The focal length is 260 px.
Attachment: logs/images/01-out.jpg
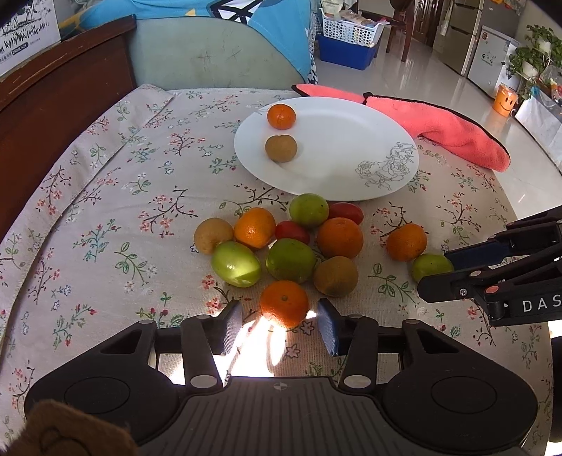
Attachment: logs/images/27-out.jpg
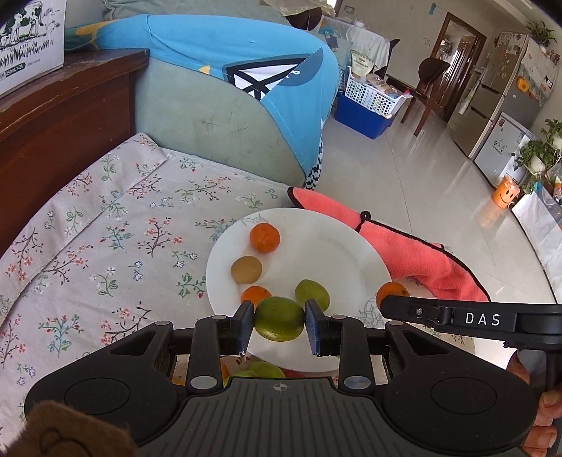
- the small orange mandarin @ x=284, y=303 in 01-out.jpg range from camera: 15 cm
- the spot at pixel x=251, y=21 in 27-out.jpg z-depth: 27 cm
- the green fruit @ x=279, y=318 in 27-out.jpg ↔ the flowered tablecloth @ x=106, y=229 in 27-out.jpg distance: 26 cm
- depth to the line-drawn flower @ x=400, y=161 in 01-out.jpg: 25 cm
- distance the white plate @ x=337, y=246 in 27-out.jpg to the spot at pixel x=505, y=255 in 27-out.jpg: 157 cm
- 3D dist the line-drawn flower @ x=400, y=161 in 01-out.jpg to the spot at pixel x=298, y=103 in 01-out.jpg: 16 cm
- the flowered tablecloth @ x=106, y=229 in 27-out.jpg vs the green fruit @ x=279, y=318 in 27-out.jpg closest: The green fruit
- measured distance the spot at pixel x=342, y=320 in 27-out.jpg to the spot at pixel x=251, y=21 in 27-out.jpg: 38 cm
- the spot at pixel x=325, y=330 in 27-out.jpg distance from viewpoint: 11 cm
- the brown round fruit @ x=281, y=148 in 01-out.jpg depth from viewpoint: 24 cm
